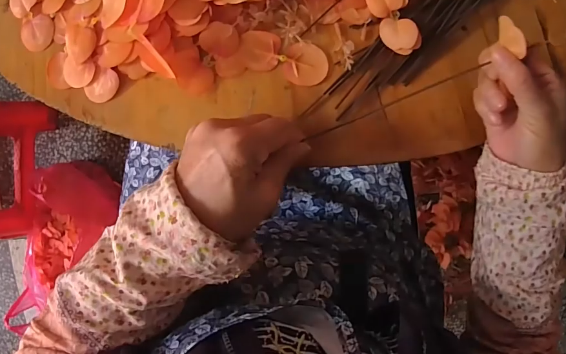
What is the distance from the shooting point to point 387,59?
30.4 cm

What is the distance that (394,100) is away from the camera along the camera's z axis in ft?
1.02

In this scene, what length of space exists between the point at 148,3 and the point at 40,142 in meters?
0.96

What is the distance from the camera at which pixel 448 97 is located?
1.020 feet

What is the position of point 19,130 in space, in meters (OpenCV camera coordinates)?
(-0.632, -0.127, 0.805)

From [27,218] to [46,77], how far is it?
29.34 inches

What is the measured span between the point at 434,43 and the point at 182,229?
25.1 centimetres

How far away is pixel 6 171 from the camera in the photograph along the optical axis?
993 millimetres

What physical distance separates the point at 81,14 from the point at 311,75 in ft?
0.65

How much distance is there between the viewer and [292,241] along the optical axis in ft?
1.30

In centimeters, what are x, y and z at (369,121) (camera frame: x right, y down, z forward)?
(7.0, -4.4, 31.2)

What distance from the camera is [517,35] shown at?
210 millimetres

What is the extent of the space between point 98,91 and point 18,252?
3.363 ft

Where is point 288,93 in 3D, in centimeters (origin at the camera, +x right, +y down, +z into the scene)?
(0.5, -6.5, 30.7)

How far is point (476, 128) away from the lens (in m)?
0.32

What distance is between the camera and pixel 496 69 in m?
0.23

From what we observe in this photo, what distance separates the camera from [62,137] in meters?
1.01
